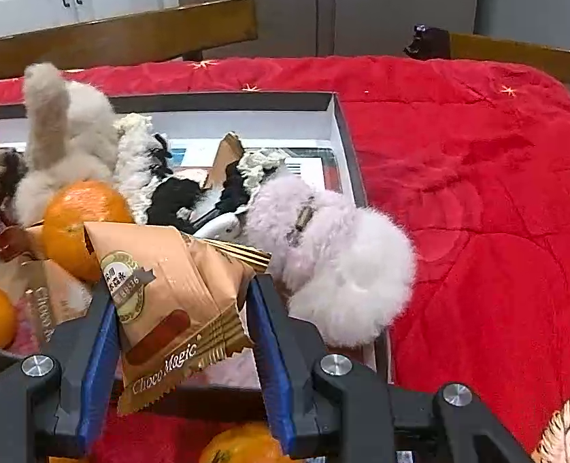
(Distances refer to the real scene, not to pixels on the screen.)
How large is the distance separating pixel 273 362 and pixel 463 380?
0.461 ft

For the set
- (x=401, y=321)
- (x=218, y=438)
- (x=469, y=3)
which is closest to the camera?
(x=218, y=438)

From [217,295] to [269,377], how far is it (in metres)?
0.023

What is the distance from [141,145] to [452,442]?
0.657ft

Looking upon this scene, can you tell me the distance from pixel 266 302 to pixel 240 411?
0.248 ft

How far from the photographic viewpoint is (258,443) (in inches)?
5.39

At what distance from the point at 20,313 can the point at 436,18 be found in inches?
49.92

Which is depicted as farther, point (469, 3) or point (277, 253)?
point (469, 3)

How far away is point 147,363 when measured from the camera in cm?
10.0

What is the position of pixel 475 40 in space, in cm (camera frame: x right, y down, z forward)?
(29.1, -25.7, 51.9)

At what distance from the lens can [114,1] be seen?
1.319m

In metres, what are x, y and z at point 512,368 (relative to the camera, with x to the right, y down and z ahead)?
(0.120, 0.071, 0.185)

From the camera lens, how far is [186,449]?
0.513ft

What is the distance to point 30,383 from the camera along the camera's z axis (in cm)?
6.4

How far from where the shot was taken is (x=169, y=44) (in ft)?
1.941

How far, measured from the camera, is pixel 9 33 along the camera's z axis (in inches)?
51.78

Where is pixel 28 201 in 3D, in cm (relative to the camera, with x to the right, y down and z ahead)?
(-13.1, -1.3, 18.7)

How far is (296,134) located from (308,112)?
1.8 centimetres

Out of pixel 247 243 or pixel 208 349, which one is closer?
pixel 208 349

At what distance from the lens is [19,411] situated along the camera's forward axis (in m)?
0.057

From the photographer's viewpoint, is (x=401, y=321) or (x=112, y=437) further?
(x=401, y=321)

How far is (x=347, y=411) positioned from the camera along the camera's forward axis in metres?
0.071

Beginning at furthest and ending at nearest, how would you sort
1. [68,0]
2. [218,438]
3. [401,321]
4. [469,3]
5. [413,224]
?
[68,0] → [469,3] → [413,224] → [401,321] → [218,438]
